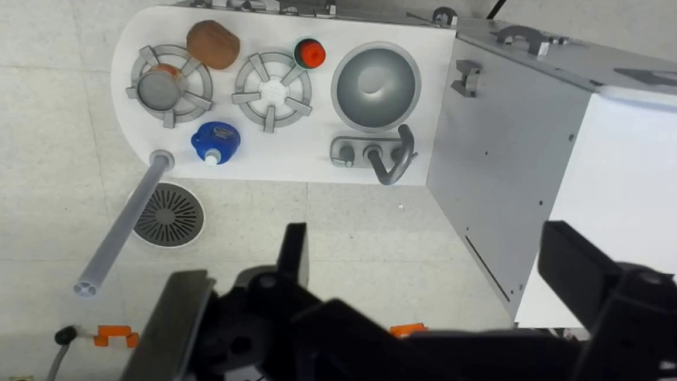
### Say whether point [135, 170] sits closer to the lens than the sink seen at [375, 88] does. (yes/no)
no

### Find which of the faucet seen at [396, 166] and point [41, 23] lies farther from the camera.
point [41, 23]

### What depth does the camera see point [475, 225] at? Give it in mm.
611mm

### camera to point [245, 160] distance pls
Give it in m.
0.806m

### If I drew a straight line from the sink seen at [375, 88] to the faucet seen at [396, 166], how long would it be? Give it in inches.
6.6in

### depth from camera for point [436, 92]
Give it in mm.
763mm

